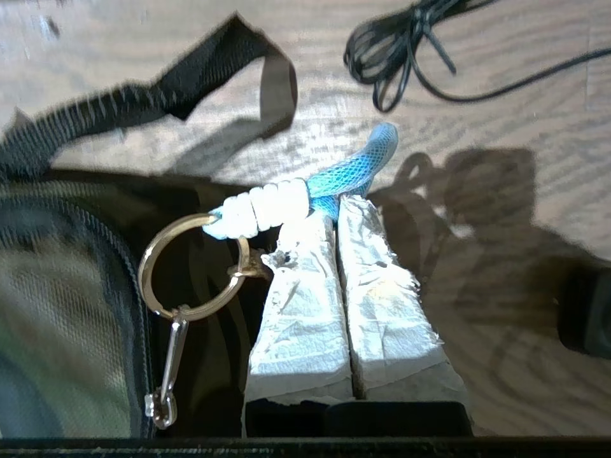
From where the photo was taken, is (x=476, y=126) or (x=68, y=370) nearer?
(x=68, y=370)

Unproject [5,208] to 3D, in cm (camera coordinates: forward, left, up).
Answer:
(11.7, 8.8, 0.6)

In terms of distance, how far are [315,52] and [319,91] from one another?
0.025 m

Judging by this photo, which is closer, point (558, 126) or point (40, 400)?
point (40, 400)

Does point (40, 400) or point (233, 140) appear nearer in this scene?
point (40, 400)

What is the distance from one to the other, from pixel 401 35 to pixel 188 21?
5.62 inches

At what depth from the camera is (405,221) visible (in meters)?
0.270

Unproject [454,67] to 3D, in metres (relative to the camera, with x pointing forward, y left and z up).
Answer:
(0.257, -0.092, 0.101)

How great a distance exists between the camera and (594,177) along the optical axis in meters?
0.249

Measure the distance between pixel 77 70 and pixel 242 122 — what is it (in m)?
0.133

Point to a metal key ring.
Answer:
(191, 268)

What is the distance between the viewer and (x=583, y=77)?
0.246 meters

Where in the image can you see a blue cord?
[355,171]

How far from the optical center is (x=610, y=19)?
24.1 centimetres

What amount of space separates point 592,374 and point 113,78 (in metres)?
0.374

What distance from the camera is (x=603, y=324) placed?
20.8 centimetres

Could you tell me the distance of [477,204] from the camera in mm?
261

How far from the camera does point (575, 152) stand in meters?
0.250

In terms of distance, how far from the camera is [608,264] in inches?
9.80
